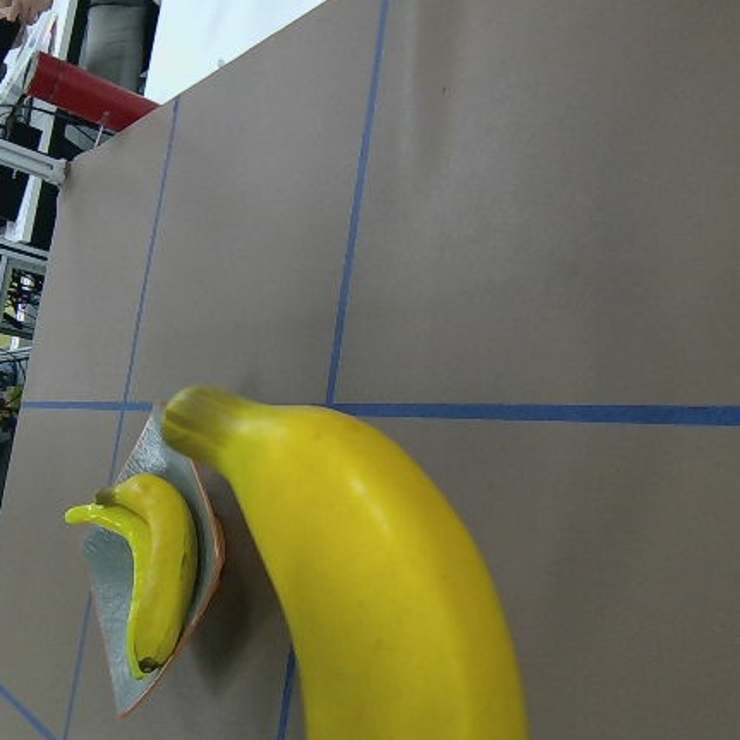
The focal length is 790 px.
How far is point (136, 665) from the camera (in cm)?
64.2
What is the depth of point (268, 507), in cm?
15.3
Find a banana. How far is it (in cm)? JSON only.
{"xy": [416, 716], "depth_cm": 13.1}
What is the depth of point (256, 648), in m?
0.65
